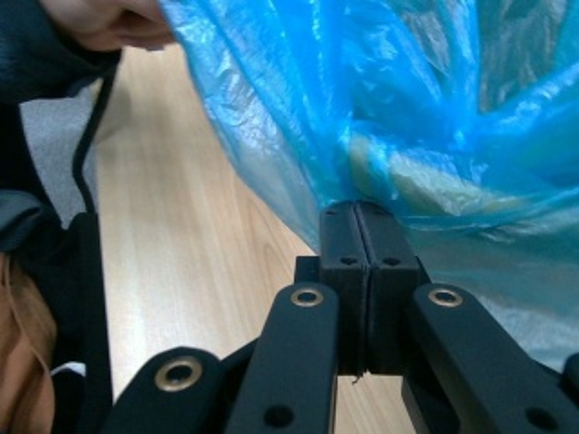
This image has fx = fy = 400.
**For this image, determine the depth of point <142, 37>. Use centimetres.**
Close to 27.0 centimetres.

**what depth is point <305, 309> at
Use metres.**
It's about 0.068 metres away.

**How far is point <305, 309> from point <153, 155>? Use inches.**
Straight line: 14.2 inches.

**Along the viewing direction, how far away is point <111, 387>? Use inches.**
It's roughly 11.1 inches from the lens.

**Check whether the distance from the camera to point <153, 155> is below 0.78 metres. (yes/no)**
Yes

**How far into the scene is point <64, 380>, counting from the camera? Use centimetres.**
Around 29.9 centimetres.

